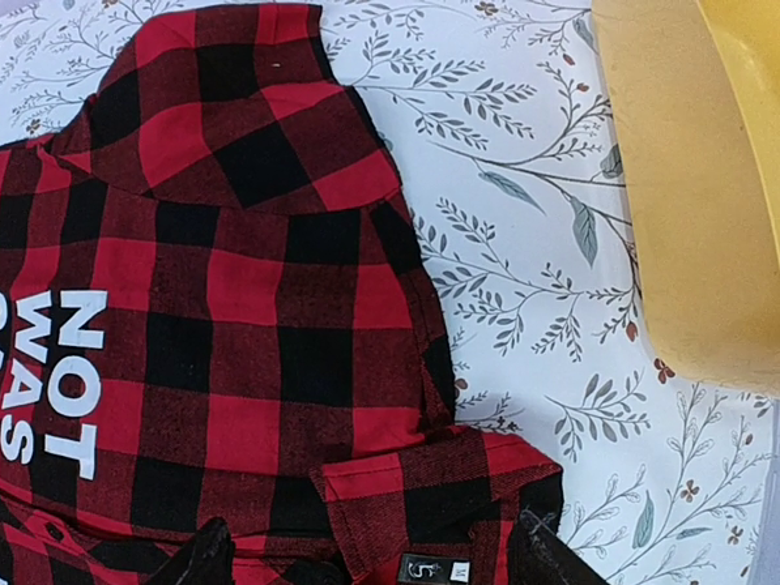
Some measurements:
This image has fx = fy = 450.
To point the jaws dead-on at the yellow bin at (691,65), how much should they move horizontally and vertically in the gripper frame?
Right: 13.7cm; up: 12.4cm.

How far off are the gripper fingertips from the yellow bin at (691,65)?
21.0cm.

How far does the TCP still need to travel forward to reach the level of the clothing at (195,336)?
12.7cm.

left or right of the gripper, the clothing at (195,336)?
Left.

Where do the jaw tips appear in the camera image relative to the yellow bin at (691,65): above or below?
Below.

